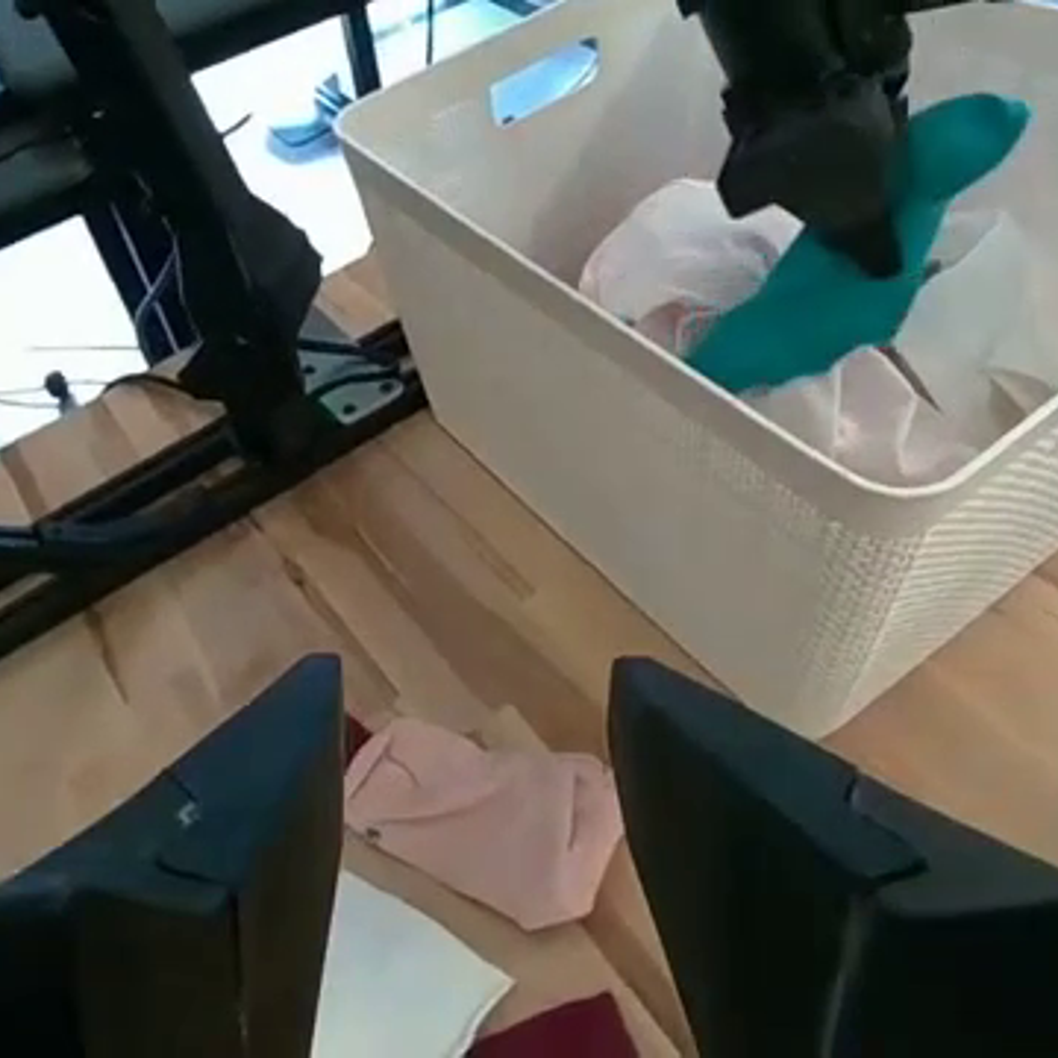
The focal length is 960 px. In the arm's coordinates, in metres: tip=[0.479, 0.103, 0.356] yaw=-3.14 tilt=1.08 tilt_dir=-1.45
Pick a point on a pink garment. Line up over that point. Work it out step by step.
Pink garment: at (498, 821)
Spot straight below the gripper: below the image
Gap right in the image: about -0.040 m
Gap up in the image: about 0.136 m
Image right, in the arm's axes = (cos(yaw), sin(yaw)) = (cos(-3.14), sin(-3.14)) = (-1.000, -0.002)
Image up, in the arm's axes = (-sin(yaw), cos(yaw)) = (0.002, -1.000)
Move = gap right * image right + gap up * image up = -0.040 * (-1.000, -0.002) + 0.136 * (0.002, -1.000) = (0.040, -0.136) m
New position = tip + move = (0.479, 0.103) + (0.040, -0.136) = (0.519, -0.033) m
Distance to move = sqrt(0.040^2 + (-0.136)^2) = 0.142 m
Lined up already (within 0.02 m)? 0.142 >= 0.02, so no
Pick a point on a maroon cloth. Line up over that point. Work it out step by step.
Maroon cloth: at (583, 1015)
Spot straight below the gripper: below the image
Gap right in the image: about -0.009 m
Gap up in the image: about 0.050 m
Image right, in the arm's axes = (cos(yaw), sin(yaw)) = (cos(-3.14), sin(-3.14)) = (-1.000, -0.002)
Image up, in the arm's axes = (-sin(yaw), cos(yaw)) = (0.002, -1.000)
Move = gap right * image right + gap up * image up = -0.009 * (-1.000, -0.002) + 0.050 * (0.002, -1.000) = (0.009, -0.050) m
New position = tip + move = (0.479, 0.103) + (0.009, -0.050) = (0.488, 0.053) m
Distance to move = sqrt(0.009^2 + (-0.050)^2) = 0.051 m
Lined up already (within 0.02 m)? 0.051 >= 0.02, so no
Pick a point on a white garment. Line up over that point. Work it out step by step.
White garment: at (412, 988)
Spot straight below the gripper: below the image
Gap right in the image: about -0.080 m
Gap up in the image: about 0.059 m
Image right, in the arm's axes = (cos(yaw), sin(yaw)) = (cos(-3.14), sin(-3.14)) = (-1.000, -0.002)
Image up, in the arm's axes = (-sin(yaw), cos(yaw)) = (0.002, -1.000)
Move = gap right * image right + gap up * image up = -0.080 * (-1.000, -0.002) + 0.059 * (0.002, -1.000) = (0.080, -0.059) m
New position = tip + move = (0.479, 0.103) + (0.080, -0.059) = (0.559, 0.044) m
Distance to move = sqrt(0.080^2 + (-0.059)^2) = 0.099 m
Lined up already (within 0.02 m)? 0.099 >= 0.02, so no
